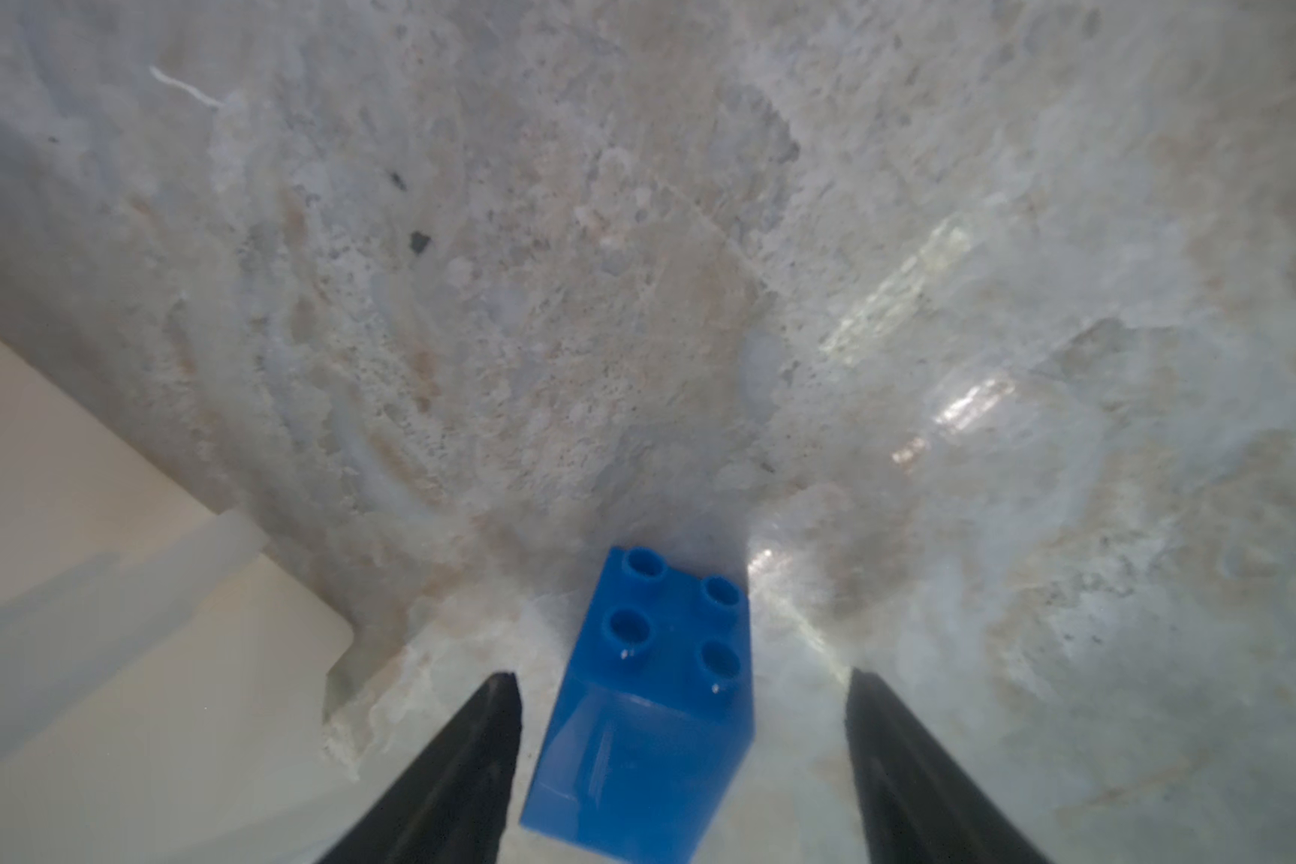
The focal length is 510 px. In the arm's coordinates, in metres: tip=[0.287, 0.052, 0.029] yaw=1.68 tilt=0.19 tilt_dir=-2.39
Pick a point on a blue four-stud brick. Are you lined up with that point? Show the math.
Blue four-stud brick: at (646, 711)
Going straight down, the gripper lands at: (697, 701)
Gap right in the image ≈ -0.006 m
Gap up in the image ≈ 0.011 m
Image right, in the arm's axes = (cos(yaw), sin(yaw)) = (cos(1.68), sin(1.68)) = (-0.109, 0.994)
Image up, in the arm's axes = (-sin(yaw), cos(yaw)) = (-0.994, -0.109)
Move = gap right · image right + gap up · image up = -0.006 · (-0.109, 0.994) + 0.011 · (-0.994, -0.109) = (-0.010, -0.007) m
New position = tip + move = (0.287, 0.052) + (-0.010, -0.007) = (0.277, 0.045) m
Distance to move = √((-0.010)² + (-0.007)²) = 0.012 m
Lined up (within 0.02 m)? 0.012 < 0.02, so yes
